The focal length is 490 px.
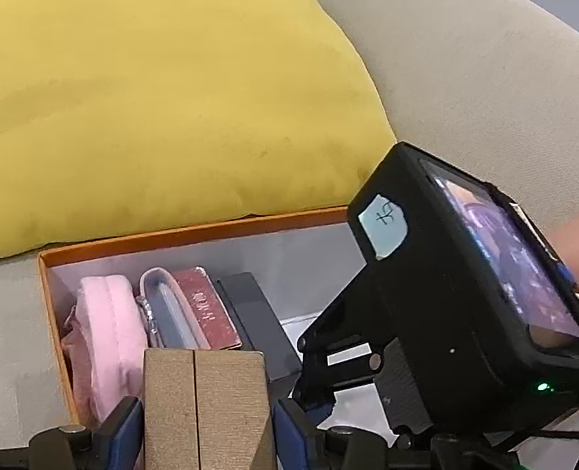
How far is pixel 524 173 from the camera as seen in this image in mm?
410

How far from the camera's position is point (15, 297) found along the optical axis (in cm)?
31.3

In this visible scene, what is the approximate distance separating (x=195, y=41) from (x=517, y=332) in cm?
38.2

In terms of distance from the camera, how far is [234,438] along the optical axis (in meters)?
0.122

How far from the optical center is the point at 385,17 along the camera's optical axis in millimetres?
461

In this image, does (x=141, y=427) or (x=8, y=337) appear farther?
(x=8, y=337)

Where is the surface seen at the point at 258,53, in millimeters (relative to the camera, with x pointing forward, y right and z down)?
(420, -23, -165)

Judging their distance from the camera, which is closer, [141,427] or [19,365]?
[141,427]

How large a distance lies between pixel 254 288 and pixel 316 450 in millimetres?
180

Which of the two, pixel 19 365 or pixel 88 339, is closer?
pixel 88 339

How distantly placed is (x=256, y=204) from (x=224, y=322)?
0.605 ft

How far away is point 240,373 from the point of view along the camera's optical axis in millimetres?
135

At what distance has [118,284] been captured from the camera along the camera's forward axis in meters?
0.191

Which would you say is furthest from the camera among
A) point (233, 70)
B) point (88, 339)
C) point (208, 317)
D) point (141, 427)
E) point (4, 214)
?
point (233, 70)

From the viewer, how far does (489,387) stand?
108 millimetres

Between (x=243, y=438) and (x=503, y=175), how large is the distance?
382 millimetres

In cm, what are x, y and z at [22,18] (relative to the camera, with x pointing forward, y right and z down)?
(33.5, -21.2, -19.0)

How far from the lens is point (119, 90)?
0.362 metres

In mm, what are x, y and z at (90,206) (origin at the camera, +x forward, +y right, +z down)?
(343, -147, -24)

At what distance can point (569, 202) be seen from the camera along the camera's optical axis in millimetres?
380

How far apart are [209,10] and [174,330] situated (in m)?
0.336

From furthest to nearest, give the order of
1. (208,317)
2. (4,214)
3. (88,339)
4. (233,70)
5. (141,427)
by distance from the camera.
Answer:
1. (233,70)
2. (4,214)
3. (208,317)
4. (88,339)
5. (141,427)

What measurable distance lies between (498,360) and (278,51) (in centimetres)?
38.2
